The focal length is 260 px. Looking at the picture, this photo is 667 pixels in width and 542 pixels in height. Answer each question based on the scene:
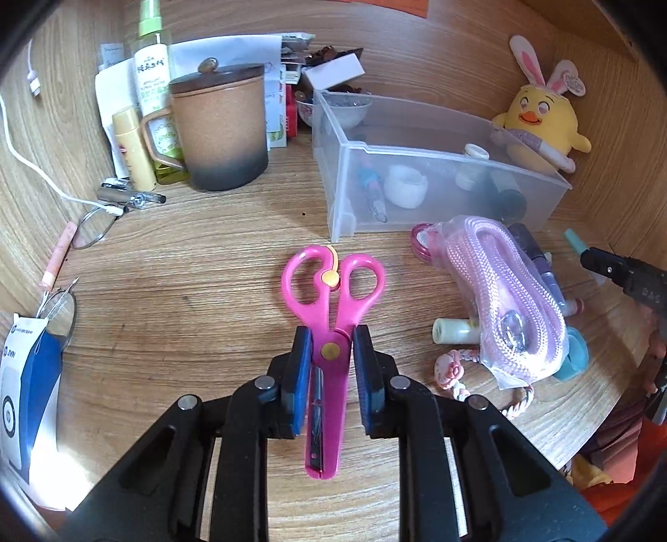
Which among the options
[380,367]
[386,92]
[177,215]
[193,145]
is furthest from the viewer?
[386,92]

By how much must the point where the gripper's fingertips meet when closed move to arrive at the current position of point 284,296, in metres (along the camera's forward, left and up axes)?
(0.013, 0.028, 0.020)

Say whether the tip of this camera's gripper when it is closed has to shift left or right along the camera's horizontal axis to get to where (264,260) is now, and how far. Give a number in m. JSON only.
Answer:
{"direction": "left", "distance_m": 0.047}

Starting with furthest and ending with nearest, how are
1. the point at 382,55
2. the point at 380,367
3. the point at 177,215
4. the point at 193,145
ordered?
the point at 382,55 → the point at 177,215 → the point at 193,145 → the point at 380,367

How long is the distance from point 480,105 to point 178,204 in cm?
52.2

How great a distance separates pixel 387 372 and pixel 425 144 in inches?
11.99

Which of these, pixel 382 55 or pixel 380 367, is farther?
pixel 382 55

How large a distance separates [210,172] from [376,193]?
5.83 inches

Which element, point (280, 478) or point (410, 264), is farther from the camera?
point (410, 264)

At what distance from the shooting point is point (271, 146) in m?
0.285

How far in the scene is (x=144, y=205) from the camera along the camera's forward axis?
0.208 metres

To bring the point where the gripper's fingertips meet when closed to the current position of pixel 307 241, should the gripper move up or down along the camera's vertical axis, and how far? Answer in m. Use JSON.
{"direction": "up", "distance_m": 0.056}

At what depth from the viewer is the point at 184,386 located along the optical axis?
0.370ft

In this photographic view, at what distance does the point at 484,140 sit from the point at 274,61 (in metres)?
0.294

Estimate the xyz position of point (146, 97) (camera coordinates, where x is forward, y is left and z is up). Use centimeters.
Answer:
(14.8, 17.4, 16.1)

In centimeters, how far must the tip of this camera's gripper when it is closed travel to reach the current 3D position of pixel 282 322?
3.3

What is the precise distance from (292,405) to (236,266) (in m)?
0.120

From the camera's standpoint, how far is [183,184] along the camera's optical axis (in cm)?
23.1

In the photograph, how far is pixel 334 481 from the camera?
91 mm

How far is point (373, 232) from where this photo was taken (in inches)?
7.84

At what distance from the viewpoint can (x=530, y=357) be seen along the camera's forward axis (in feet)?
0.303

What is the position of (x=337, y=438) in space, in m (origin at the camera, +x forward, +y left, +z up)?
(0.095, -0.002, -0.074)

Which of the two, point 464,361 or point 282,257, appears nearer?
point 464,361

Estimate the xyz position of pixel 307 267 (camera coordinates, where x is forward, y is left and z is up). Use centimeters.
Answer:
(17.1, 1.7, 0.2)

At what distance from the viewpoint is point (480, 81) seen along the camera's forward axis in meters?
0.318

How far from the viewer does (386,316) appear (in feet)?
0.501

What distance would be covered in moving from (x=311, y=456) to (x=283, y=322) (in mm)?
78
